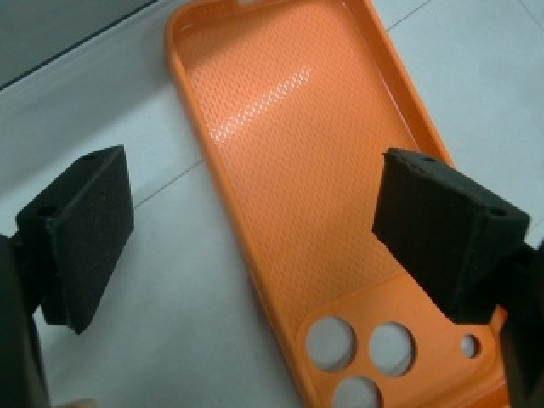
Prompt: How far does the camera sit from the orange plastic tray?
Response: 129 mm

